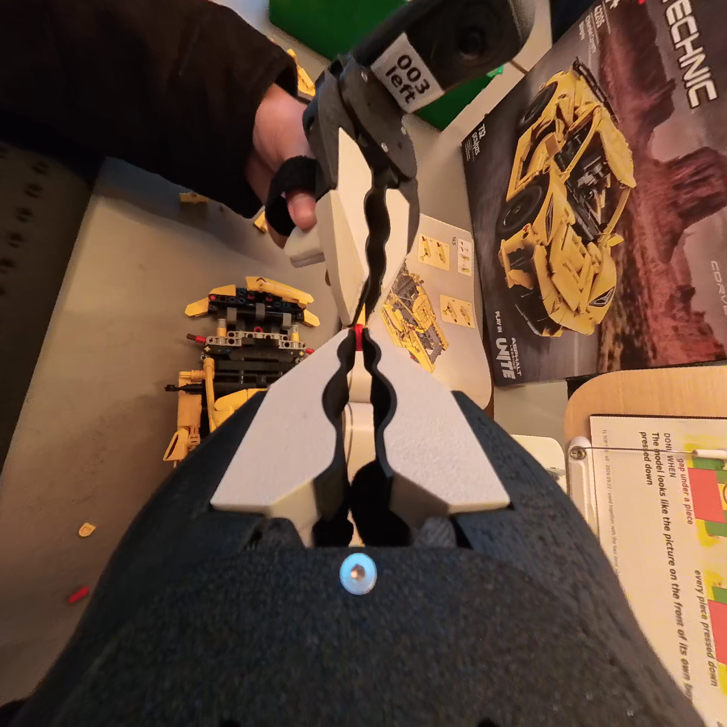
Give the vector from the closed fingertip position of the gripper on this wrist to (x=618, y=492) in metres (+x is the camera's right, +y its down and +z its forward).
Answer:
(0.211, 0.122, 0.100)

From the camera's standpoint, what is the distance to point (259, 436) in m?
0.080

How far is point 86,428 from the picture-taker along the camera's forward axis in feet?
0.777

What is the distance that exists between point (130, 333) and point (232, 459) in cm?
25.5

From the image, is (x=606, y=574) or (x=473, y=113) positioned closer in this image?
(x=606, y=574)

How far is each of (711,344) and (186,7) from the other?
0.448m

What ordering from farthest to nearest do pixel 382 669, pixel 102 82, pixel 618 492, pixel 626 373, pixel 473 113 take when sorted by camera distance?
pixel 473 113 > pixel 626 373 > pixel 618 492 > pixel 102 82 > pixel 382 669

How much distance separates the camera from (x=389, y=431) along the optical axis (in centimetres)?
8.1

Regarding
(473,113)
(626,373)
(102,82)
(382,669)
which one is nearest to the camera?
(382,669)

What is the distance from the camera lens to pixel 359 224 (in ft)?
0.510

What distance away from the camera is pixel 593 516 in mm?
253

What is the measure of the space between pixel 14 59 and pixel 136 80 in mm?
67

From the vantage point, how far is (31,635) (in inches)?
8.13

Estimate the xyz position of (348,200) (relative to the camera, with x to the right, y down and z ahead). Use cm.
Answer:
(-0.7, -8.1, 15.2)

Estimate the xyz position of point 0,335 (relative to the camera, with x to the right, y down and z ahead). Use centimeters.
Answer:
(-25.3, -2.0, 21.3)

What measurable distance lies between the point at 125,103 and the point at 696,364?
1.587 ft

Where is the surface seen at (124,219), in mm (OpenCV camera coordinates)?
(-213, -129, 272)

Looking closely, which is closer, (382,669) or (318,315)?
(382,669)

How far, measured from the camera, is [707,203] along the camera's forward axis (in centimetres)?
24.4

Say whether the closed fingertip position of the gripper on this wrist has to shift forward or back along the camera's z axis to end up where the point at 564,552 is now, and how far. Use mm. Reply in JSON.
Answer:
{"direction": "back", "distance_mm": 96}

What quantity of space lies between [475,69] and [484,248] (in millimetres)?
290

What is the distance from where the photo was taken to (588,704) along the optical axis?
0.038m

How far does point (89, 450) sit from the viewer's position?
0.235 metres

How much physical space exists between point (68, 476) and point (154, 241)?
205 millimetres

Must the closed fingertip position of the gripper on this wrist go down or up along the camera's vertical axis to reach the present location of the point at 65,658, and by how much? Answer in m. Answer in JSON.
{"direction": "down", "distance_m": 0.058}

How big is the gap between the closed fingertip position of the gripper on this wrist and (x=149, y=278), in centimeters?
23.3

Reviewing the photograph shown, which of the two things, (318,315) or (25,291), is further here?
(318,315)
